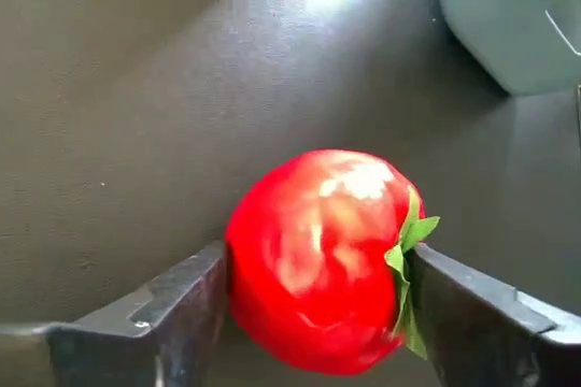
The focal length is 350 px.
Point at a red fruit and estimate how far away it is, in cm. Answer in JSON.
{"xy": [319, 218], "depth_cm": 9.1}
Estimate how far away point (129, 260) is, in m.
0.111
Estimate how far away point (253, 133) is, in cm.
14.2
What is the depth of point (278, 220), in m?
0.093
